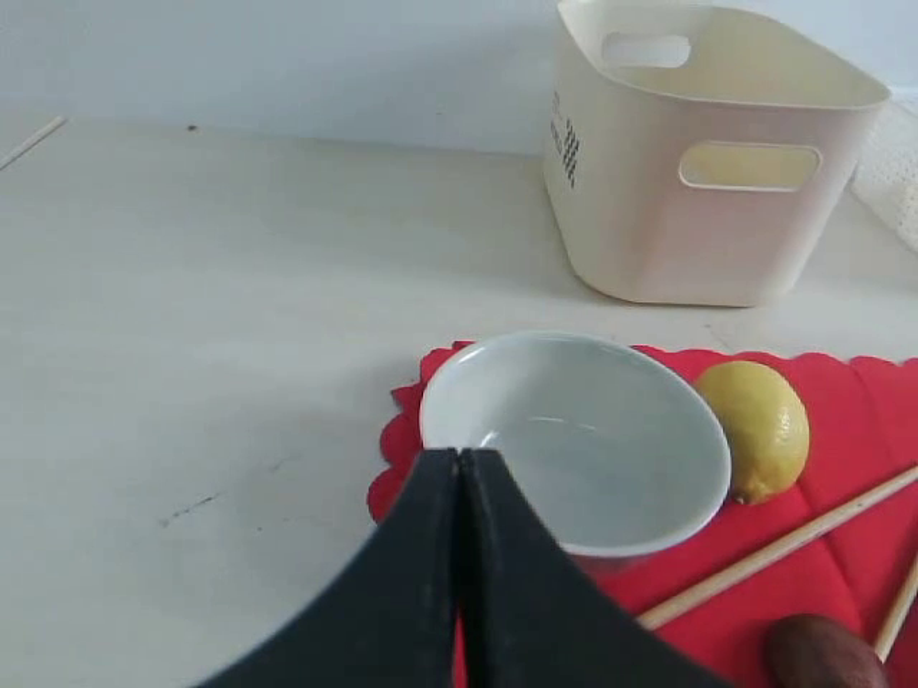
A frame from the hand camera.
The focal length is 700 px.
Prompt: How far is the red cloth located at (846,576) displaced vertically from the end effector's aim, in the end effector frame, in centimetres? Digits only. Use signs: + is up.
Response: -13.2

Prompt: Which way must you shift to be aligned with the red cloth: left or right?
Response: right

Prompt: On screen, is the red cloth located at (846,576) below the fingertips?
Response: yes

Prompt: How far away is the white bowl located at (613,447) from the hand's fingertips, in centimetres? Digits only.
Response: 23.1

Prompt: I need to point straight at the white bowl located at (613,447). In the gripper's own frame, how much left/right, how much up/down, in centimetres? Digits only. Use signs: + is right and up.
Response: [7.3, -10.7]

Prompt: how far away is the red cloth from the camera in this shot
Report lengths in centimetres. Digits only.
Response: 29.2

